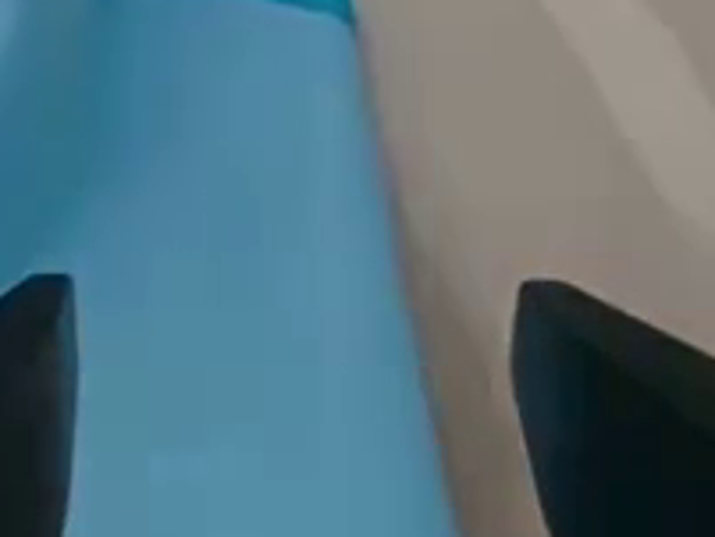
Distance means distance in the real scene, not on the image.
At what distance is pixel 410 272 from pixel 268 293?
21 mm

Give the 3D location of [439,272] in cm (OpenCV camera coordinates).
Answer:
(1.1, 0.0, 17.4)

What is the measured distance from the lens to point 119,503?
0.169 meters

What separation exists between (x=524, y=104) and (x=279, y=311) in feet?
0.153

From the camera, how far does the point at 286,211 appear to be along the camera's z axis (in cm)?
17.0

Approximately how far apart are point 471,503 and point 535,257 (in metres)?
0.036

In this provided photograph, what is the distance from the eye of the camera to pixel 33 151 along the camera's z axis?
0.543ft

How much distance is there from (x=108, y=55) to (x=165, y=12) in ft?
0.035

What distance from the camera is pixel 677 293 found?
0.170 m

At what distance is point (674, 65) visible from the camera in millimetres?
170

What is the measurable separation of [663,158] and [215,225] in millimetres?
64

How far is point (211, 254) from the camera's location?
0.555 ft

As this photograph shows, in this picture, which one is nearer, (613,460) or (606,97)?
(613,460)

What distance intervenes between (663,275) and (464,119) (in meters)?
0.035

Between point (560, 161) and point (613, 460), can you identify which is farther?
point (560, 161)

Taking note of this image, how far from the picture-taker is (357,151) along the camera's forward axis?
17.1 cm

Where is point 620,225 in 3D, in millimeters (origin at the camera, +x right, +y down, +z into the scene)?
(37, -6, 171)

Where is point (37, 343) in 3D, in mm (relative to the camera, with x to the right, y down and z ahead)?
(-24, 6, 86)

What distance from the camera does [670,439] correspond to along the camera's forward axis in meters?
0.088

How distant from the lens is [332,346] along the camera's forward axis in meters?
0.169

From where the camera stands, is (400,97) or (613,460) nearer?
(613,460)
